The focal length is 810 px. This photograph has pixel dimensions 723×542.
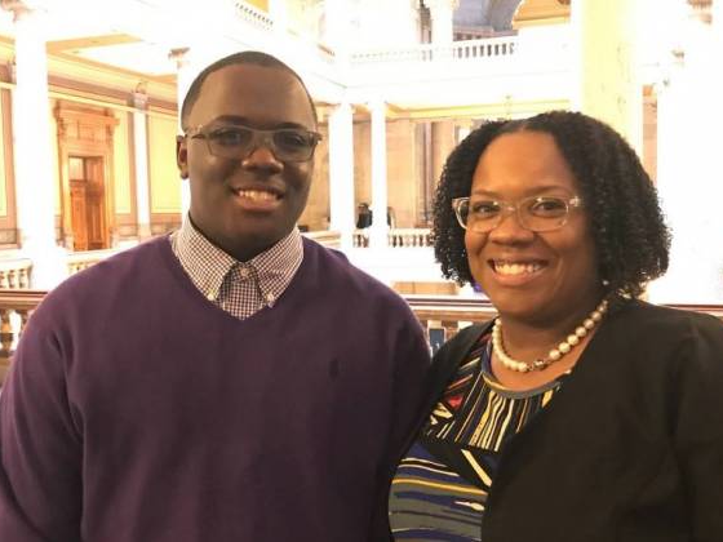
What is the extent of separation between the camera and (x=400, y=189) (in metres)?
25.3

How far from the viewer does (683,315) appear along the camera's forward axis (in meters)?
1.35

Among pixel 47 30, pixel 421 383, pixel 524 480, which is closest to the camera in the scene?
pixel 524 480

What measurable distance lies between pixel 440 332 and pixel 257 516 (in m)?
3.97

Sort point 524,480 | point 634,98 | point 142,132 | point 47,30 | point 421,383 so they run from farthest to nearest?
point 142,132 > point 47,30 > point 634,98 > point 421,383 > point 524,480

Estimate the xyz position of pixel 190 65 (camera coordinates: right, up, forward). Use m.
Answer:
(-2.80, 3.37, 13.27)

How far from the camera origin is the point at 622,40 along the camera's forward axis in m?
5.64

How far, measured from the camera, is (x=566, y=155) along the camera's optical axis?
1437 mm

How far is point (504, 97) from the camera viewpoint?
69.3 ft

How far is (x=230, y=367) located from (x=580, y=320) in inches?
25.3

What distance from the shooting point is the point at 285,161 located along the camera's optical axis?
143cm

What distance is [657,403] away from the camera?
1269mm

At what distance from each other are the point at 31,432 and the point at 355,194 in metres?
24.9

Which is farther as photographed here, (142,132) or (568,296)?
(142,132)

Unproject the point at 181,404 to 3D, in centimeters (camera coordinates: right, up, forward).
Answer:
(-31, -23, 141)

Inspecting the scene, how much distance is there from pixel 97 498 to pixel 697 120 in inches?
437

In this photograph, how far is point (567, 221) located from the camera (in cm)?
143

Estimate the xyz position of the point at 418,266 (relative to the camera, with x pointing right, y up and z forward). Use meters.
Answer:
(1.38, 0.11, 19.48)

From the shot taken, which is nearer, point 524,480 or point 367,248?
point 524,480

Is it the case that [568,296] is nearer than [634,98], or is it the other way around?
[568,296]

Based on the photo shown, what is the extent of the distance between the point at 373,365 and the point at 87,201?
17.9 m

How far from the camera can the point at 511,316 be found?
5.03 feet

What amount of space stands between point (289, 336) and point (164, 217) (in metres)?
19.3
